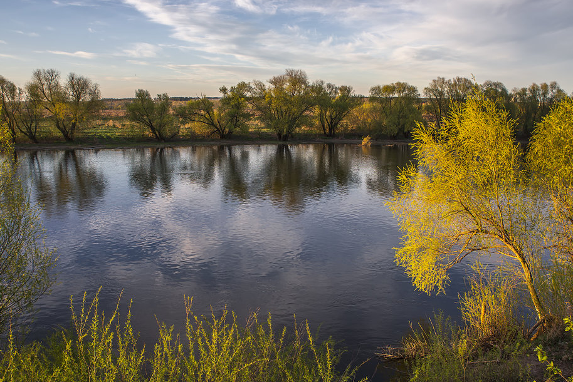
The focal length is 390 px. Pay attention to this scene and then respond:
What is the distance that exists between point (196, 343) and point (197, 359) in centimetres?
114

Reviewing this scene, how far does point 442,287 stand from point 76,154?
212ft

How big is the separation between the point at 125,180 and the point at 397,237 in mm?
32289

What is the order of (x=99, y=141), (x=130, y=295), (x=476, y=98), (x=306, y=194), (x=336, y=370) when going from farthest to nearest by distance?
(x=99, y=141) → (x=306, y=194) → (x=130, y=295) → (x=476, y=98) → (x=336, y=370)

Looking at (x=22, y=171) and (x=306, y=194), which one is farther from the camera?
(x=22, y=171)

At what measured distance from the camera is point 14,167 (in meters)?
12.5

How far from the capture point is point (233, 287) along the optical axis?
1870 cm

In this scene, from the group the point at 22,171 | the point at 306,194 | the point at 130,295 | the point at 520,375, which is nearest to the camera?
the point at 520,375

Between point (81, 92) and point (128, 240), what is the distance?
5922cm

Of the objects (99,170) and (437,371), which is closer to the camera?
(437,371)

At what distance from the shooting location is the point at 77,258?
72.9ft

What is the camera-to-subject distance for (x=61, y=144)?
241 feet

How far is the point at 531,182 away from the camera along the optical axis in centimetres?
1504

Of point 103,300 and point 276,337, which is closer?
point 276,337

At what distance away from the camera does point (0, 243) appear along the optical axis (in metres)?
11.0

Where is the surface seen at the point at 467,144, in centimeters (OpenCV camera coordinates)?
(682, -172, 1458)

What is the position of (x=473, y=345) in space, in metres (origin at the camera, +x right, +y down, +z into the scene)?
(5.96, 4.92, 12.01)

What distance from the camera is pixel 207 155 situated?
6738 centimetres

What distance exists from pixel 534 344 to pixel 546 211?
20.0 ft

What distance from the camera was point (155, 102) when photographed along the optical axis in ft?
257

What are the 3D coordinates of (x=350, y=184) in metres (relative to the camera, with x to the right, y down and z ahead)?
(7.01, -0.67, 42.65)

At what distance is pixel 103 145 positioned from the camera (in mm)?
76045

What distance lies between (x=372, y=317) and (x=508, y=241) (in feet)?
19.7
